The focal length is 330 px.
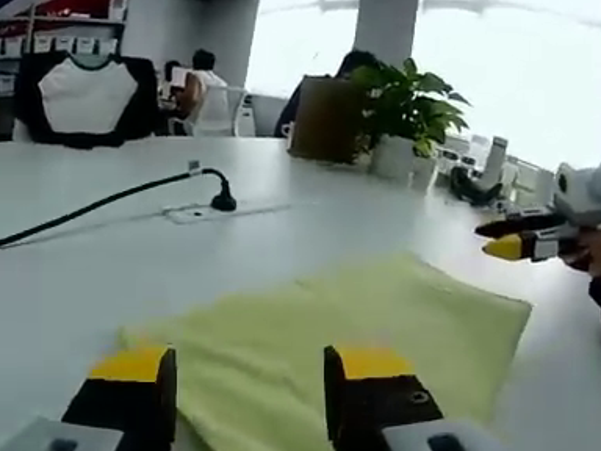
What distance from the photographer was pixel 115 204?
405 mm

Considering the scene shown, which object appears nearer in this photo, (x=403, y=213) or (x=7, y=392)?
(x=7, y=392)

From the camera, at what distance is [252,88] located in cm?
403.1

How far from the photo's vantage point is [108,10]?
11.262ft

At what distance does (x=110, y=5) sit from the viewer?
3.38 m

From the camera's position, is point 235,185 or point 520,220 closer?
point 520,220

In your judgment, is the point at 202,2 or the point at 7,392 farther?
the point at 202,2

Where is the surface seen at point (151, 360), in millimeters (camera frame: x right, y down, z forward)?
(-46, 44, 91)

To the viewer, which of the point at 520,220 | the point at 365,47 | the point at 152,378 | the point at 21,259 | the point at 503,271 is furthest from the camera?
the point at 365,47

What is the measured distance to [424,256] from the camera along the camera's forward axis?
18.24 inches

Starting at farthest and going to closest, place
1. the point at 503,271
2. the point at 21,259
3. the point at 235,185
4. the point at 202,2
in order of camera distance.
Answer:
1. the point at 202,2
2. the point at 235,185
3. the point at 503,271
4. the point at 21,259

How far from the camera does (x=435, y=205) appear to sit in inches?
30.24

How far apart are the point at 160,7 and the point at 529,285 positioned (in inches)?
219.99

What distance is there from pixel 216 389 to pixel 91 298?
0.444 ft

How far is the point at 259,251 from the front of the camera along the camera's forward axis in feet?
1.23

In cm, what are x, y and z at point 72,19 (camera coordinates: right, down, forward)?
(-309.3, -287.2, 308.6)

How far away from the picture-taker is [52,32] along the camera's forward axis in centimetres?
298.2

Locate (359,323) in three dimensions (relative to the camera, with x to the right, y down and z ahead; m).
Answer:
(0.053, 0.086, 0.281)

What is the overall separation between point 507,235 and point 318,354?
278 millimetres

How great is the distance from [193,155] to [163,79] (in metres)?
2.76

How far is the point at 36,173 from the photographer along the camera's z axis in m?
0.45

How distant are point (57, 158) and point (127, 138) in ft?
1.00

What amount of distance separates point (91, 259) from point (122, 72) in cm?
84.5
